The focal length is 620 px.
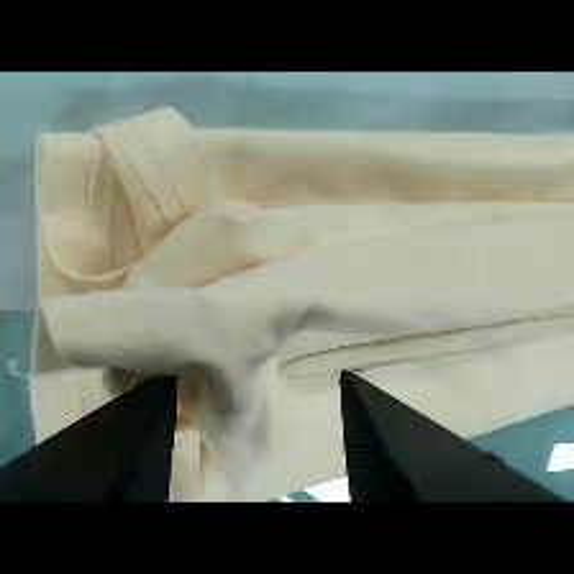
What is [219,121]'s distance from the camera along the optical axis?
0.637ft

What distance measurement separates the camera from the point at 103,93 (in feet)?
0.573

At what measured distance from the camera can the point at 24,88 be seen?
0.539 feet

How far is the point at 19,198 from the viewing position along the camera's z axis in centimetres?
17.2

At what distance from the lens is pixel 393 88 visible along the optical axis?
0.731 feet

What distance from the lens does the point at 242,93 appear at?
0.639ft

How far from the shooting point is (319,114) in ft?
0.692
